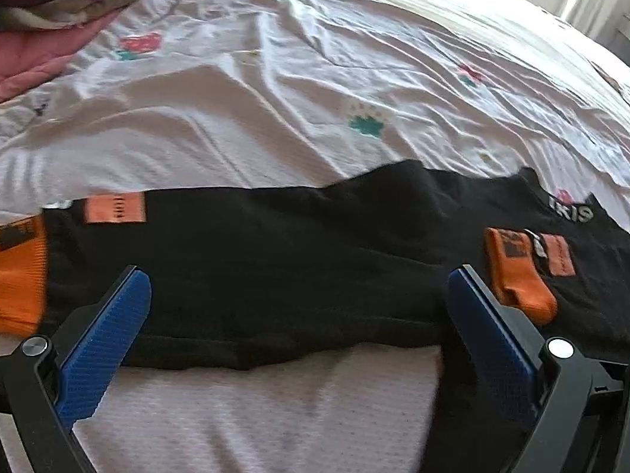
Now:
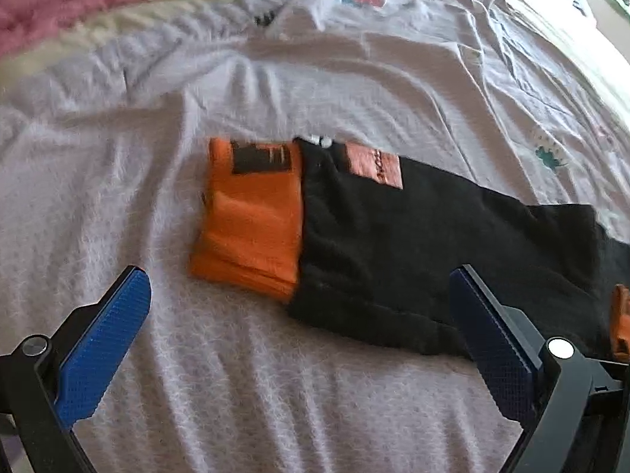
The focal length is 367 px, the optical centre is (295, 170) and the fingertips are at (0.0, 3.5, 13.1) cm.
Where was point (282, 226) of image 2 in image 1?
[30, 282]
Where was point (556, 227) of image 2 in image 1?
[355, 200]
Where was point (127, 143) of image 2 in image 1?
out of view
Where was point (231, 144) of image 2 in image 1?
out of view
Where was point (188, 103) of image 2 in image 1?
out of view
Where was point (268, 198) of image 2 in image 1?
[22, 263]
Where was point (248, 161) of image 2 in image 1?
[8, 239]
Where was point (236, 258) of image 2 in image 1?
[0, 313]
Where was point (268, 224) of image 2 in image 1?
[20, 283]
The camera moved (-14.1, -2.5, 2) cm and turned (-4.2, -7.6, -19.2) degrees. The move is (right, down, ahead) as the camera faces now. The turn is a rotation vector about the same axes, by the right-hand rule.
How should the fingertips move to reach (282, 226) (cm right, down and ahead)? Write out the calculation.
Match in image 1: (30, 282)
Lens distortion: too large to triangulate
Depth by eye: about 17.4 cm
Right of the camera = (x - centre x) * depth / focal length = (282 - 295) * 17.4 / 367 = -0.6 cm
Down from the camera = (y - centre y) * depth / focal length = (226 - 170) * 17.4 / 367 = 2.7 cm
From the fingertips = (right, down, depth) - fingertips = (-0.6, 2.7, 17.4) - (0.0, 3.5, 13.1) = (-0.6, -0.8, 4.3) cm
Between the fingers? no
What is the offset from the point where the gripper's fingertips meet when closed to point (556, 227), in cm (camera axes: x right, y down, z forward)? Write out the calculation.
Match in image 1: (355, 200)
Lens distortion: too large to triangulate
Depth by eye: about 24.7 cm
Right of the camera: about 21.7 cm
Down from the camera: about 4.8 cm
From the fingertips = (right, down, depth) - fingertips = (21.7, 4.8, 24.7) - (0.0, 3.5, 13.1) = (21.7, 1.3, 11.6) cm
Between the fingers? no
